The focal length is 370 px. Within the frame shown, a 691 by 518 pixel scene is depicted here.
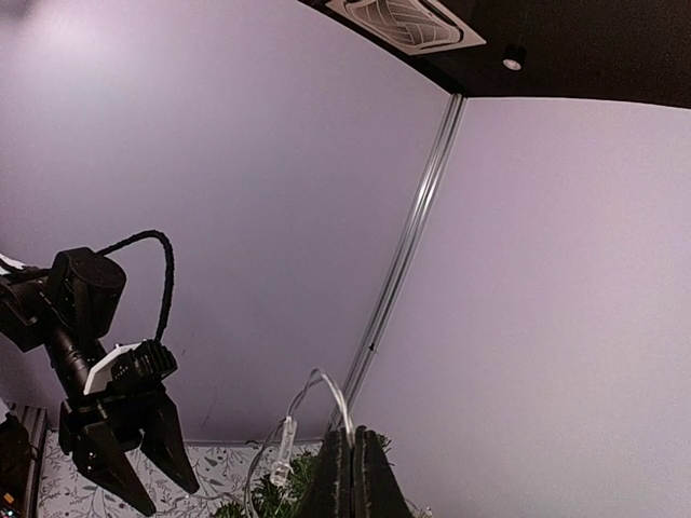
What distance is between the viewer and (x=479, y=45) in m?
2.521

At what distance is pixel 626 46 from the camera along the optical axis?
1831mm

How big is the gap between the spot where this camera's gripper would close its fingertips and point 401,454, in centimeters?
77.7

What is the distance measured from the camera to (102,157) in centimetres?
50.5

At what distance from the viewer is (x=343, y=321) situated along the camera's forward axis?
33.93 inches

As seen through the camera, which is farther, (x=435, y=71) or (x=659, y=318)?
(x=435, y=71)

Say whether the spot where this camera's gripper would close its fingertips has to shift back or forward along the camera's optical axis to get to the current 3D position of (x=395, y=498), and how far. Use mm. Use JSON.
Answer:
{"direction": "back", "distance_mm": 33}

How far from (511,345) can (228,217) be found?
0.568 metres

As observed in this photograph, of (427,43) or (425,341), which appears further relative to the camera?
(427,43)

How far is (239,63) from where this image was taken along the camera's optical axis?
1.883 feet

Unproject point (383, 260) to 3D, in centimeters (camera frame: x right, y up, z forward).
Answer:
(8.7, -0.9, 86.7)

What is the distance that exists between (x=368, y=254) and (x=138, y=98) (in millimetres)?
577

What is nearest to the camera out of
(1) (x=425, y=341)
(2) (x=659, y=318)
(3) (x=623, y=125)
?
(2) (x=659, y=318)

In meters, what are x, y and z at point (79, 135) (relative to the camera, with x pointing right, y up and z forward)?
(-0.441, 0.200, 0.473)

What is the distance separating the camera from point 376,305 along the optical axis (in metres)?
0.896

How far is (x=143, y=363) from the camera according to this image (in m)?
0.209

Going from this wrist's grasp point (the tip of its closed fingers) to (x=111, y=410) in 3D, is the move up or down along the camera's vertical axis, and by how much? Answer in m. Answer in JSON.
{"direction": "down", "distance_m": 0.067}

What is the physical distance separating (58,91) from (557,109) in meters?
0.902

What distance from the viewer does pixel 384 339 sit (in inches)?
34.88

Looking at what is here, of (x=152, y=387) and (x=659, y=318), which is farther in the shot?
(x=659, y=318)

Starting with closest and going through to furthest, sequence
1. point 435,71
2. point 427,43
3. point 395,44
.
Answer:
point 427,43, point 395,44, point 435,71

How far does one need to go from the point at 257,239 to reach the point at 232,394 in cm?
36.3

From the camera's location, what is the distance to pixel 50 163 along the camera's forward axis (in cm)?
45.9

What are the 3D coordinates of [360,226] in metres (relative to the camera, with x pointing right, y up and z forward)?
(0.029, 0.067, 0.805)

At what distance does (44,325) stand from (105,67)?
43.9 centimetres

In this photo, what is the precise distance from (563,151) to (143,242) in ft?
2.561

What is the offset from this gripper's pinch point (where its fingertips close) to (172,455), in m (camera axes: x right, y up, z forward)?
(-0.145, -0.111, 0.155)
